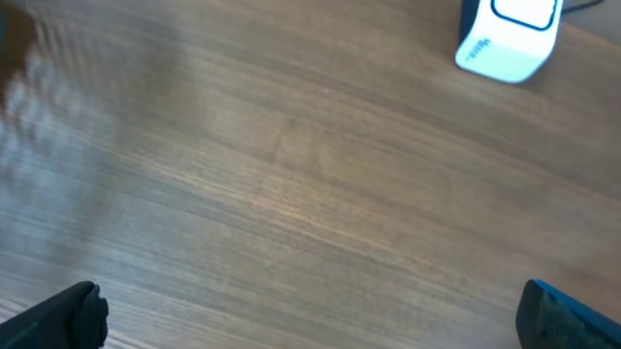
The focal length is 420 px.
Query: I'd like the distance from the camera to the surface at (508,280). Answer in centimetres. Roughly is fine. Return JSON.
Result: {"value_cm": 38}
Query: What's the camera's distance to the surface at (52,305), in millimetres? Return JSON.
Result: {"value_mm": 81}
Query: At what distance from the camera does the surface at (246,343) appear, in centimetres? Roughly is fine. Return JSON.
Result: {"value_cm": 32}
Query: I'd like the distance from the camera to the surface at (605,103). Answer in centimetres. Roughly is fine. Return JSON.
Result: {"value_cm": 49}
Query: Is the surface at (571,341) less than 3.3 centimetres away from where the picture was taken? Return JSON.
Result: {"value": false}
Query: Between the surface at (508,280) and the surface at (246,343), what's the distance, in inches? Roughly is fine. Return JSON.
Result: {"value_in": 9}
